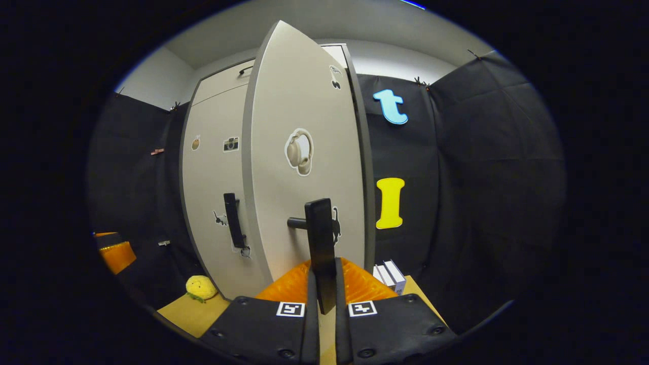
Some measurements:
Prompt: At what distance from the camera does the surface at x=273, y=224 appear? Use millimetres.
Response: 131 mm

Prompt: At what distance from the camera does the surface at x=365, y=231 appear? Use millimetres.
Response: 293 mm

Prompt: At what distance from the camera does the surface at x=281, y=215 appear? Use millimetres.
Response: 142 mm

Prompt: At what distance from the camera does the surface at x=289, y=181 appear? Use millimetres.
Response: 159 mm

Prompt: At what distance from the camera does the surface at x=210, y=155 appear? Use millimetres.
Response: 325 mm

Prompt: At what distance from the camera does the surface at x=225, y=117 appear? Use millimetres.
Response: 319 mm

